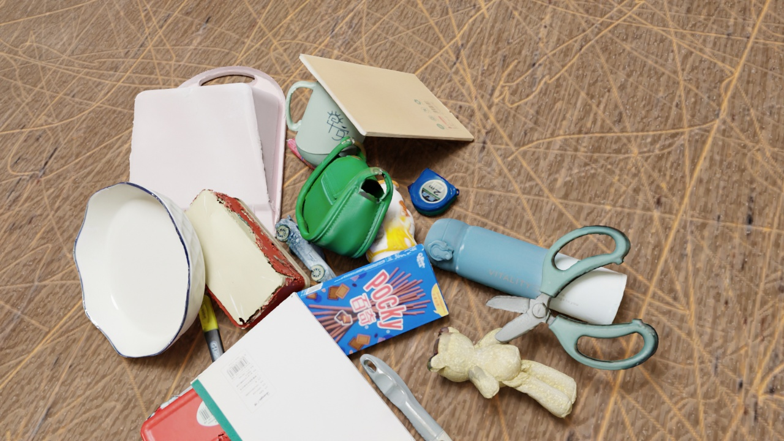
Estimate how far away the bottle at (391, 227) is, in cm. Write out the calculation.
Edges: (396, 183), (368, 261)
Real size across the line of sight: about 10.1 cm
Size in the image = sqrt((396 - 368)^2 + (261 - 183)^2) = 83 px
Focal length: about 560 px
Distance from the camera = focal length * real size / size in the image = 560 * 10.1 / 83 = 68.1 cm
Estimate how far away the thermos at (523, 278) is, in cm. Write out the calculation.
Edges: (425, 237), (621, 302)
Real size across the line of sight: about 23.3 cm
Size in the image = sqrt((621 - 425)^2 + (302 - 237)^2) = 206 px
Distance from the camera = focal length * real size / size in the image = 560 * 23.3 / 206 = 63.3 cm
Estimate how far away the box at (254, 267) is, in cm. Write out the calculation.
Edges: (191, 203), (276, 305)
Real size across the line of sight: about 15.9 cm
Size in the image = sqrt((276 - 191)^2 + (305 - 203)^2) = 133 px
Distance from the camera = focal length * real size / size in the image = 560 * 15.9 / 133 = 66.9 cm
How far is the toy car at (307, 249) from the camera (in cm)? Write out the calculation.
Edges: (279, 221), (329, 279)
Real size across the line of sight: about 9.5 cm
Size in the image = sqrt((329 - 279)^2 + (279 - 221)^2) = 77 px
Distance from the camera = focal length * real size / size in the image = 560 * 9.5 / 77 = 69.1 cm
